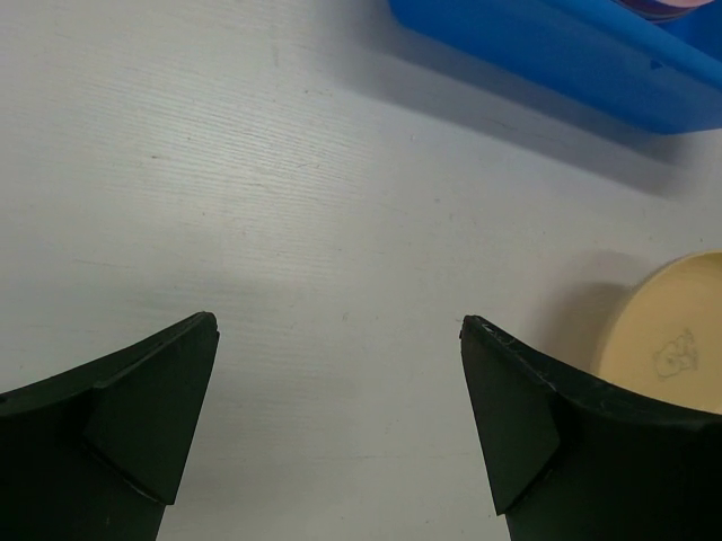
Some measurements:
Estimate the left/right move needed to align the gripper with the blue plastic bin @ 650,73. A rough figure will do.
right 0.22 m

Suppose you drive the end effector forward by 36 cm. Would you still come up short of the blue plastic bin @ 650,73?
no

